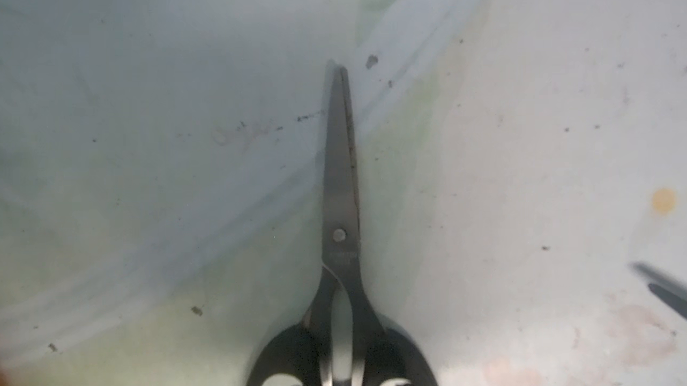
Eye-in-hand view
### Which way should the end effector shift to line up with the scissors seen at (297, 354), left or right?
Left.

